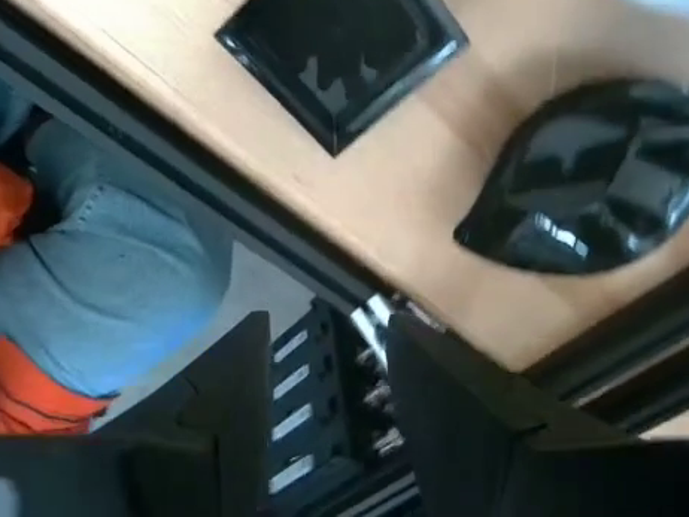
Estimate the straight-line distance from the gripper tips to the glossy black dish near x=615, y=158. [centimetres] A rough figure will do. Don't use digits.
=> fourteen centimetres
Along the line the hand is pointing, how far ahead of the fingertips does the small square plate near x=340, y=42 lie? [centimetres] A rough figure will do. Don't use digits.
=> nine centimetres
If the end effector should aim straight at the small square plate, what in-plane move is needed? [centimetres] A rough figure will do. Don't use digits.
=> right one centimetre, then up six centimetres
